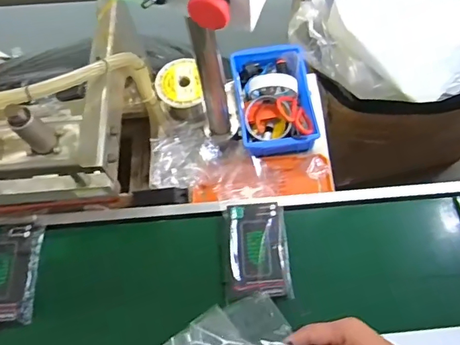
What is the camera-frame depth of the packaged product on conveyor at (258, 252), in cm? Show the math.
Edge pixels: (272, 202), (272, 298)
Real span across the line of sight ≈ 13.9 cm
Apparent span = 298 - 202 = 96 px
Focal length ≈ 450 px
Distance from the camera = focal length * real span / apparent span = 450 * 13.9 / 96 = 65.2 cm
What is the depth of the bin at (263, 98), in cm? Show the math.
Edge pixels: (264, 47), (284, 154)
Real span across the line of sight ≈ 20.4 cm
Apparent span = sqrt((284 - 264)^2 + (154 - 47)^2) = 109 px
Distance from the camera = focal length * real span / apparent span = 450 * 20.4 / 109 = 84.2 cm
